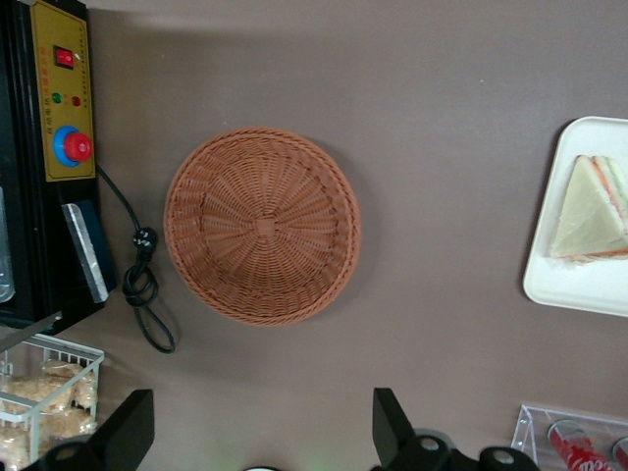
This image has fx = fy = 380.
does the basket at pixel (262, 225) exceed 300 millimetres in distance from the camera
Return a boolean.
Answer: True
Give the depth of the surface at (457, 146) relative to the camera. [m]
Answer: 0.538 metres.
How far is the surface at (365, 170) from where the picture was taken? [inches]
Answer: 22.2 inches.
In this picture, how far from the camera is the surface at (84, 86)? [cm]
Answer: 57.5 centimetres.
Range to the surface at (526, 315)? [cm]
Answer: 56.9 centimetres.
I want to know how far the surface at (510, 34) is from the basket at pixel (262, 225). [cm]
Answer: 43.2 centimetres.
